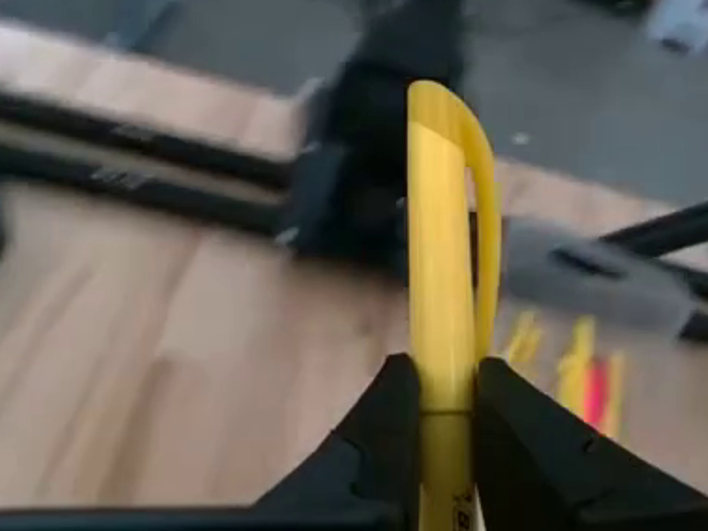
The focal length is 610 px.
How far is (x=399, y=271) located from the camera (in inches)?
17.88

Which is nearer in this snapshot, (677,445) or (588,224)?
(677,445)

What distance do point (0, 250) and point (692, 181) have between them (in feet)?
8.457

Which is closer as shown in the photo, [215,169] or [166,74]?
[215,169]

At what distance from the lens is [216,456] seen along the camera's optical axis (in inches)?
13.42

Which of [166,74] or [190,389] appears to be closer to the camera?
[190,389]

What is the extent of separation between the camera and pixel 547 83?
8.639 ft

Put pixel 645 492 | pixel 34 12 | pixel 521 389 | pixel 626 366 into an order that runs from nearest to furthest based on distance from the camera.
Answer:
pixel 645 492 < pixel 521 389 < pixel 626 366 < pixel 34 12

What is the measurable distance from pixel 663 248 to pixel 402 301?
19.2 cm

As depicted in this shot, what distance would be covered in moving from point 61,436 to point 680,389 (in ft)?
1.416

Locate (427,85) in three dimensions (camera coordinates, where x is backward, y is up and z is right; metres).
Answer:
(-0.119, 0.035, 0.014)

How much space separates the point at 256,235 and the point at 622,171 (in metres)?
2.186

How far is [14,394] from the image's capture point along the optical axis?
0.340 metres

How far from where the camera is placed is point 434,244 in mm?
109

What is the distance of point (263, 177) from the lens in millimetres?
481

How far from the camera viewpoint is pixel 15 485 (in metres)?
0.309

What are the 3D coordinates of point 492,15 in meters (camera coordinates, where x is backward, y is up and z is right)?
(-2.973, 1.224, 0.684)

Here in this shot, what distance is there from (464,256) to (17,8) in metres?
2.332

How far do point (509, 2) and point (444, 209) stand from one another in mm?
3405

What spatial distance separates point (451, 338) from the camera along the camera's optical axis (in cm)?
10.3

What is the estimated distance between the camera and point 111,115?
0.483 metres

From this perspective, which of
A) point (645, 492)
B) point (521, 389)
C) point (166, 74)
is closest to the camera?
point (645, 492)

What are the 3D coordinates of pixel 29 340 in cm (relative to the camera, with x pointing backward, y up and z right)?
(-36.4, -4.4, -18.8)
